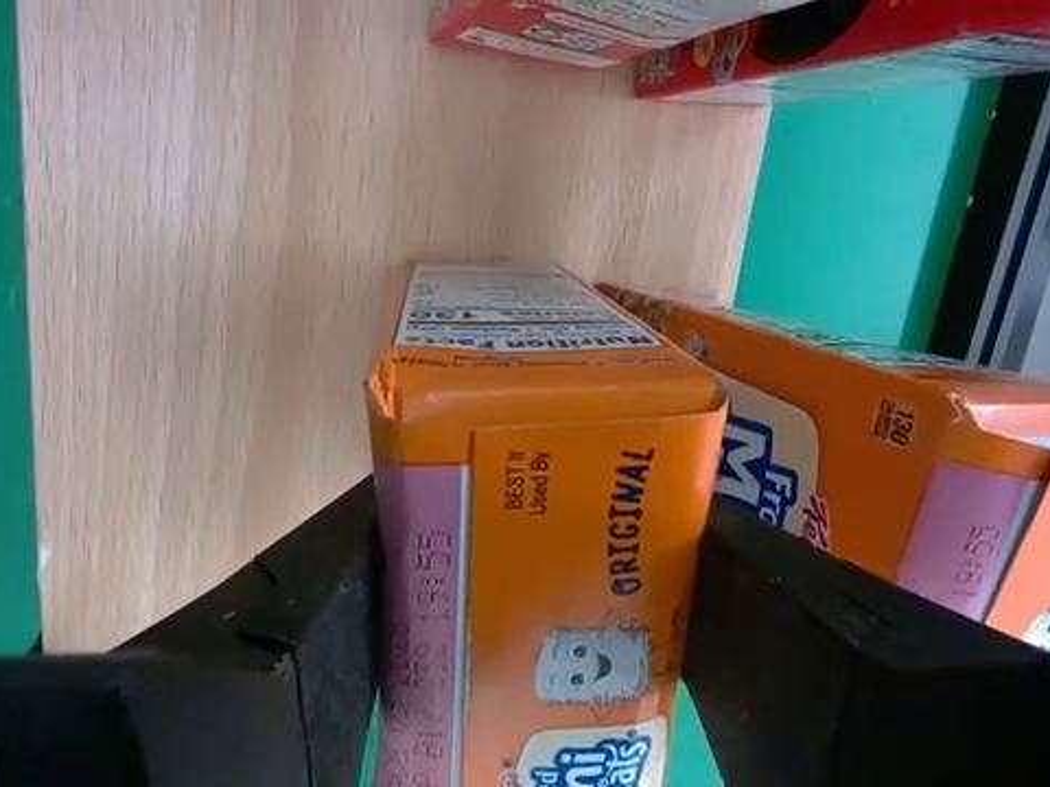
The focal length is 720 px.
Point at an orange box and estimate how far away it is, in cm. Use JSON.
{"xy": [547, 416], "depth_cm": 8.0}
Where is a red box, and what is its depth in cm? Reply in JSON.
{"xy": [893, 42], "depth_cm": 11.3}
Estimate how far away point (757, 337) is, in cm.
13.4
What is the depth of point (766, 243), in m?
0.269
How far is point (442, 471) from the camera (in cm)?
8.1
